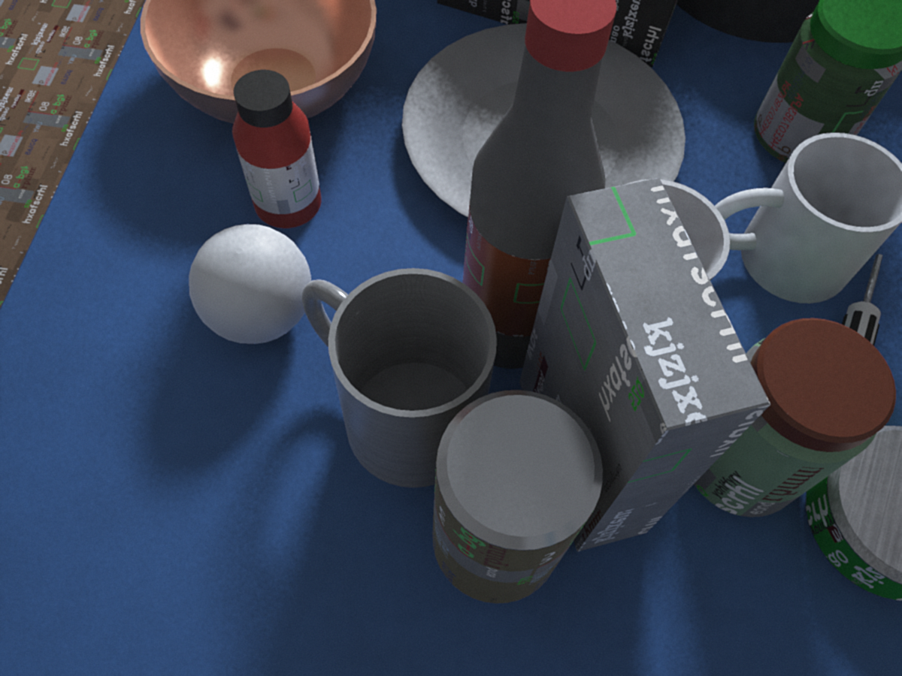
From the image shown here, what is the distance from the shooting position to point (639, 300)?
293mm

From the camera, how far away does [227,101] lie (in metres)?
0.486

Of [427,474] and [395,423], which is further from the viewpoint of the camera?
[427,474]

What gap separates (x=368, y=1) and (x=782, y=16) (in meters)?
0.298

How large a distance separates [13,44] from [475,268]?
4.670 feet

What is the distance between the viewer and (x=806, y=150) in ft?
1.532

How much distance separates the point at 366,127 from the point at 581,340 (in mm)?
284

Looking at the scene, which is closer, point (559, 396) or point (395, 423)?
point (395, 423)

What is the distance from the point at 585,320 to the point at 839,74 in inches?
10.69

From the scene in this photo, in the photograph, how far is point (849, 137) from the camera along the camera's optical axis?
46.3 centimetres

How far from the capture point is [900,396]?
471 mm

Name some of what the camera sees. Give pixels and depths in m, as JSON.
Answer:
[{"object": "jar", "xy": [803, 416], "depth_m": 0.341}]

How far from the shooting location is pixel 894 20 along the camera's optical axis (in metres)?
0.469

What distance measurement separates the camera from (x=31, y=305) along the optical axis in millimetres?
481

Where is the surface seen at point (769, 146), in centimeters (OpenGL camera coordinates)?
(21.4, 12.9, -54.4)

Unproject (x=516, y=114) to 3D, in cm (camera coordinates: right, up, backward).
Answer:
(2.6, 8.9, -32.3)

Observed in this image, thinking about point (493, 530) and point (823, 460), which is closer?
point (493, 530)

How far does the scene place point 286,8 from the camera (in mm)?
580
